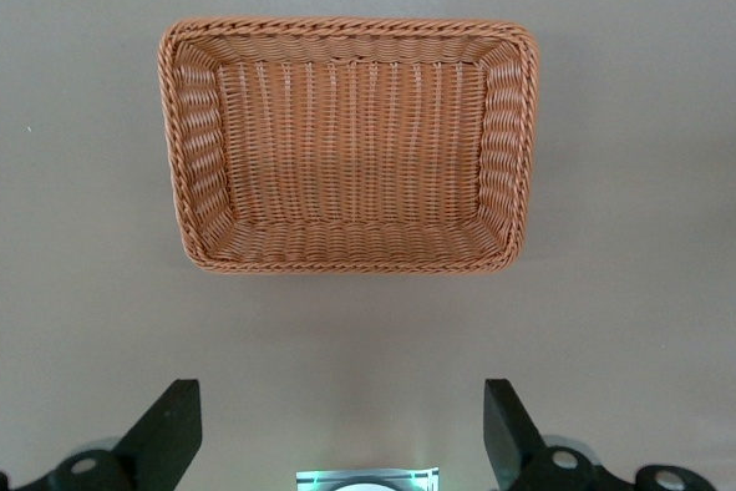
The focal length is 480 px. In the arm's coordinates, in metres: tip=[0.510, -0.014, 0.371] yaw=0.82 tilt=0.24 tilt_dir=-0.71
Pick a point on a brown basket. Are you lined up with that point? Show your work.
Brown basket: at (346, 146)
Where the gripper would land: (360, 152)
Gap right in the picture ≈ -0.015 m
Gap up in the picture ≈ 0.007 m
Picture right, in the arm's axes = (cos(yaw), sin(yaw)) = (cos(0.82), sin(0.82)) = (0.682, 0.731)
Picture up, in the arm's axes = (-sin(yaw), cos(yaw)) = (-0.731, 0.682)
Move = gap right × picture right + gap up × picture up = -0.015 × (0.682, 0.731) + 0.007 × (-0.731, 0.682) = (-0.015, -0.006) m
Target = tip + move = (0.510, -0.014) + (-0.015, -0.006) = (0.495, -0.020) m
Distance to move = √((-0.015)² + (-0.006)²) = 0.016 m
Lined up (within 0.02 m)? 0.016 < 0.02, so yes
